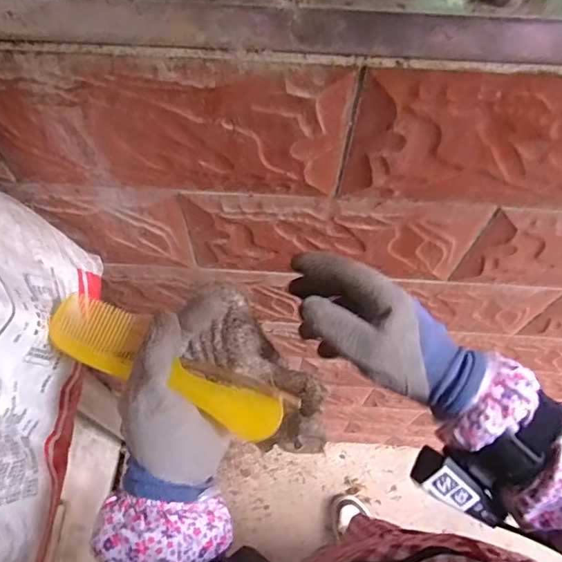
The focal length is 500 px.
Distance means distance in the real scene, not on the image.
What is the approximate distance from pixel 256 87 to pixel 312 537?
124.6 centimetres

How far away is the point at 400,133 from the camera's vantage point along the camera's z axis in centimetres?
36.1

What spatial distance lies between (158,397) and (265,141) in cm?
20.0

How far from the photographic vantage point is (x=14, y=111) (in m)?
0.36

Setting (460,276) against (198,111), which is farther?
(460,276)

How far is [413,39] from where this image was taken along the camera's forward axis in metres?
0.31

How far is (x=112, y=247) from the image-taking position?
52.5 centimetres

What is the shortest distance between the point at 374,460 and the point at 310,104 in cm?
127.2

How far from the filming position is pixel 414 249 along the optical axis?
0.51 meters

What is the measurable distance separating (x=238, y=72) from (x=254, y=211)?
0.15 meters

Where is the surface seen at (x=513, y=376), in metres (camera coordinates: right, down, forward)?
(0.161, 0.067, 0.349)

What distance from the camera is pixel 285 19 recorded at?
297 millimetres

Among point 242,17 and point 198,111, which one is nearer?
point 242,17

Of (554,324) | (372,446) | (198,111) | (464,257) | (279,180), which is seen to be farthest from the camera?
(372,446)

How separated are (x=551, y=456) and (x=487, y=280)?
0.816 ft

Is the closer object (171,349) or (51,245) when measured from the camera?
(171,349)

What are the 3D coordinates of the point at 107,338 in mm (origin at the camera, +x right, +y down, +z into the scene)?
(-133, 44, 374)

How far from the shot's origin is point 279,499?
1384mm

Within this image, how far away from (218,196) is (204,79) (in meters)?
0.13

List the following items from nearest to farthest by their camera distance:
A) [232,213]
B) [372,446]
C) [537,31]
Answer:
1. [537,31]
2. [232,213]
3. [372,446]

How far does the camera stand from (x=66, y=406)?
0.45 meters

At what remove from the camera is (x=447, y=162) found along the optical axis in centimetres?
38.4

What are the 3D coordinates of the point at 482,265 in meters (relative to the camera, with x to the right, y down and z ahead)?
(0.208, -0.016, 0.523)
